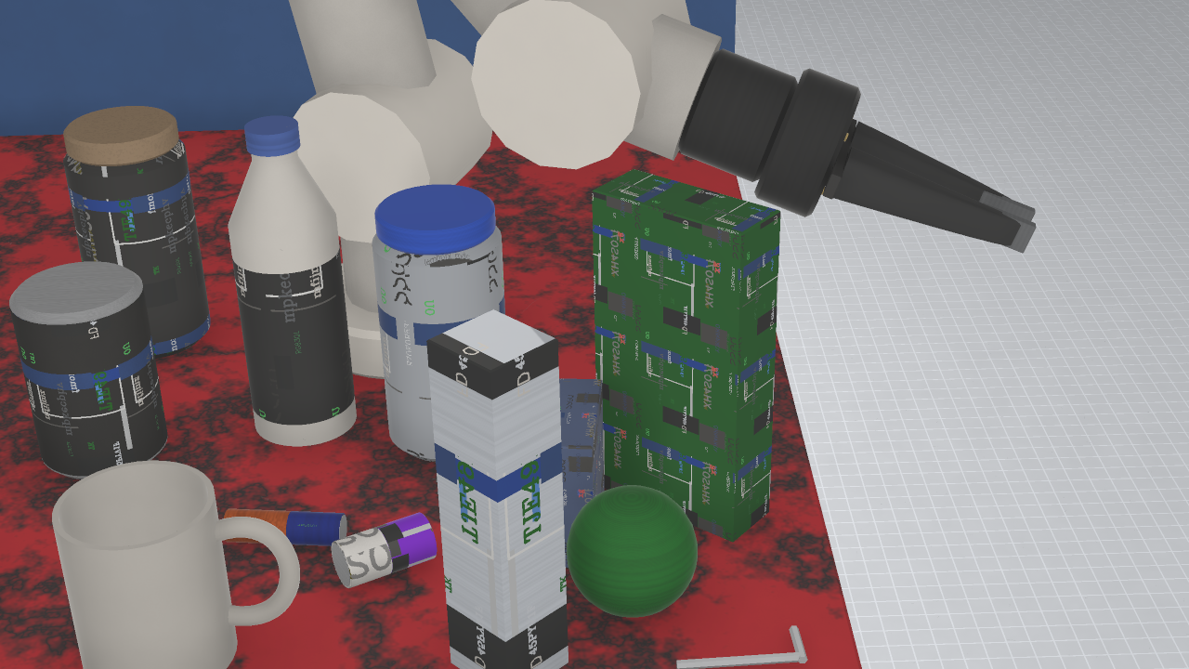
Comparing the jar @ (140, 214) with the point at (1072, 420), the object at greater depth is the point at (1072, 420).
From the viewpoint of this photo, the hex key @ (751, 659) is 81.0 cm away.
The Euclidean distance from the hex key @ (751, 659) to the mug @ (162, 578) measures 28.4 cm.
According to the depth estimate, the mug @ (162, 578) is 76.6 cm from the camera.
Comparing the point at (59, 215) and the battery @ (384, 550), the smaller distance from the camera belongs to the battery @ (384, 550).
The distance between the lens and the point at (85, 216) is 104.7 cm.
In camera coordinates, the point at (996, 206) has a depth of 95.2 cm.
